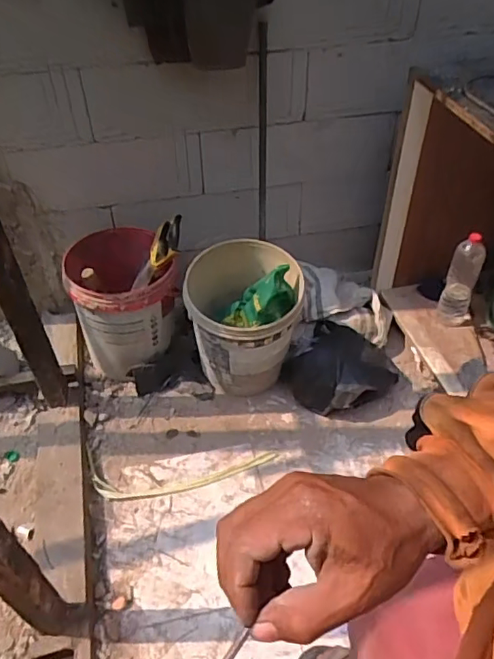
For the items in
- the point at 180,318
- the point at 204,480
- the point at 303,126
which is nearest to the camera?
the point at 204,480

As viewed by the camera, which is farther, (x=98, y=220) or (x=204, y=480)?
(x=98, y=220)

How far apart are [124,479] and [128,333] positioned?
410 millimetres

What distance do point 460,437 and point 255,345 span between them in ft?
3.58

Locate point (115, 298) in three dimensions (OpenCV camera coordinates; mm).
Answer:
(-354, -85, 1445)

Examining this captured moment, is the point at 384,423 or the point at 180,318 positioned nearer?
the point at 384,423

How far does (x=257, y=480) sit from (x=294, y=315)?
455 millimetres

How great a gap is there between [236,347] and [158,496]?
0.45 metres

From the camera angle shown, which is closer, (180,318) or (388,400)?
(388,400)

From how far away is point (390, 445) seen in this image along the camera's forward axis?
4.989 feet

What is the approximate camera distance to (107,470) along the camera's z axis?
149.0 cm

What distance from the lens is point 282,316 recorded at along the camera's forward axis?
1387mm

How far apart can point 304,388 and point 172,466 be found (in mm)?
429

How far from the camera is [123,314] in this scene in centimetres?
150.0

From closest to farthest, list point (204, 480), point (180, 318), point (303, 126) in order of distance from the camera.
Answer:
point (204, 480) → point (303, 126) → point (180, 318)

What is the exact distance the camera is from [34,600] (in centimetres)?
102.0

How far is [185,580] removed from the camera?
127.8 centimetres

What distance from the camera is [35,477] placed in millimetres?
1474

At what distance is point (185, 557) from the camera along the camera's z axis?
131.5cm

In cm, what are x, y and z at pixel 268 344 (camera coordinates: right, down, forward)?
(5.6, 3.9, 142.1)

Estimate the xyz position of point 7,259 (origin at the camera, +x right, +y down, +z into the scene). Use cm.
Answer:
(-56.5, -16.5, 125.7)

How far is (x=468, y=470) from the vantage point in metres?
0.30

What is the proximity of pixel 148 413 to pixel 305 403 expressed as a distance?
476 millimetres
